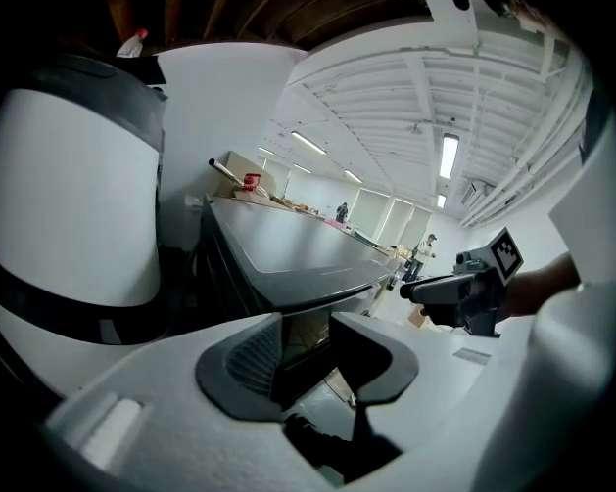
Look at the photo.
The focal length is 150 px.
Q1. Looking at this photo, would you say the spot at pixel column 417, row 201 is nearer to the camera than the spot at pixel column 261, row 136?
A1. No

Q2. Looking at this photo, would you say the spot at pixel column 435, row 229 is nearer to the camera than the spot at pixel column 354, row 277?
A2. No

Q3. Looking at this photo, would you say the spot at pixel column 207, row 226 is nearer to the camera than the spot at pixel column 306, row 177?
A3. Yes

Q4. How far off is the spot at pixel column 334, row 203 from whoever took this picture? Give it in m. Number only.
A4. 6.21

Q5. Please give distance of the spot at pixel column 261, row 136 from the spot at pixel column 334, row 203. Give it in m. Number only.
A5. 5.23

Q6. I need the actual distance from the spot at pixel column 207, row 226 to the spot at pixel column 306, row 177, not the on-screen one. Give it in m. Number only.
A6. 6.82

